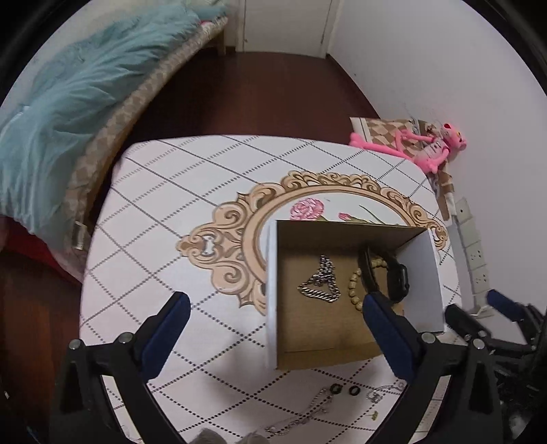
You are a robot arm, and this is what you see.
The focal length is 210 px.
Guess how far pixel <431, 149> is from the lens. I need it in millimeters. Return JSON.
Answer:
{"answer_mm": 570}
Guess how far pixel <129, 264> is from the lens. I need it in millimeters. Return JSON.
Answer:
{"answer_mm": 210}
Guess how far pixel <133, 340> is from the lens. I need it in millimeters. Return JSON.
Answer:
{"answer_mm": 61}
